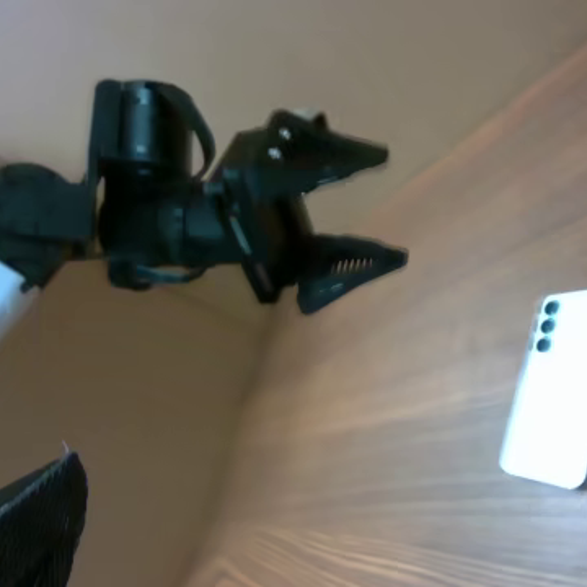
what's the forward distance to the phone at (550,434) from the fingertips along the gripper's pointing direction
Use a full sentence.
For the fingertips to be even with the phone at (550,434), the arm must advance 23.7cm.
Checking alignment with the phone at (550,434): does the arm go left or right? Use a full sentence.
The lateral correction needed for the phone at (550,434) is to the right.
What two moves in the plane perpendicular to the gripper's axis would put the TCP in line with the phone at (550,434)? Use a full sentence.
The in-plane displacement from the gripper axis to the phone at (550,434) amounts to 15.2cm right and 18.3cm down.
